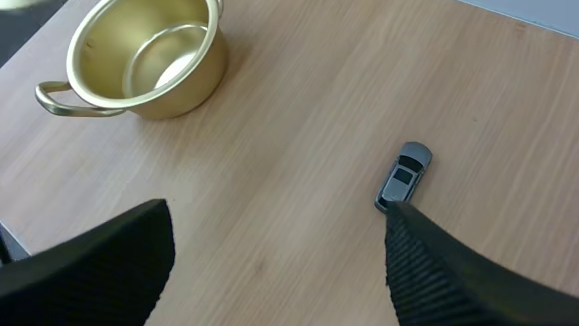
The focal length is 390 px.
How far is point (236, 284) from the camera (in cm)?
32.6
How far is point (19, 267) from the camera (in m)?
0.071
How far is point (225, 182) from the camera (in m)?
0.370
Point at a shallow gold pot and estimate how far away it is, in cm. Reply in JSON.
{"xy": [147, 54], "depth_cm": 44.7}
